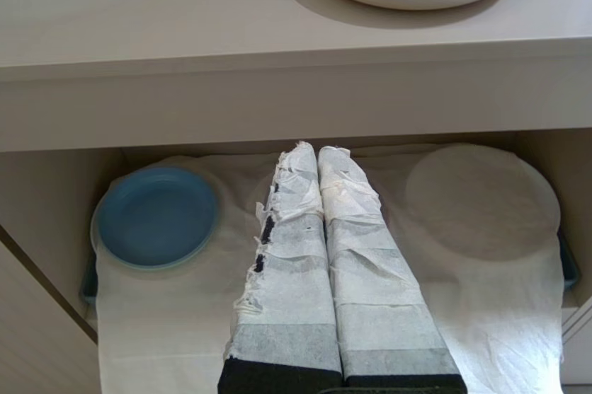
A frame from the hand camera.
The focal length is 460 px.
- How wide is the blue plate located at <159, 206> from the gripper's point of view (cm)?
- The blue plate located at <159, 206>: about 19.4 cm.
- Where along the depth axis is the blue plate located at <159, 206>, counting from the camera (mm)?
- 805 mm.
